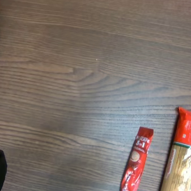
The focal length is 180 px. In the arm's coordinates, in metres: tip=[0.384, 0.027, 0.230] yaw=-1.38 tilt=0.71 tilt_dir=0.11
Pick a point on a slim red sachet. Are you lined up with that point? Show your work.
Slim red sachet: at (136, 161)
Spot straight below the gripper: (91, 147)
Offset right in the picture ≈ 0.077 m
Offset up in the picture ≈ -0.022 m
Picture right, in the arm's axes = (cos(yaw), sin(yaw)) = (cos(-1.38), sin(-1.38)) = (0.190, -0.982)
Picture up, in the arm's axes = (-sin(yaw), cos(yaw)) = (0.982, 0.190)
Move = offset right × picture right + offset up × picture up = 0.077 × (0.190, -0.982) + (-0.022) × (0.982, 0.190) = (-0.007, -0.080) m
Target = tip + move = (0.384, 0.027) + (-0.007, -0.080) = (0.377, -0.053) m
Distance to move = √((-0.007)² + (-0.080)²) = 0.080 m
Lined up (within 0.02 m)? 0.080 ≥ 0.02, so no
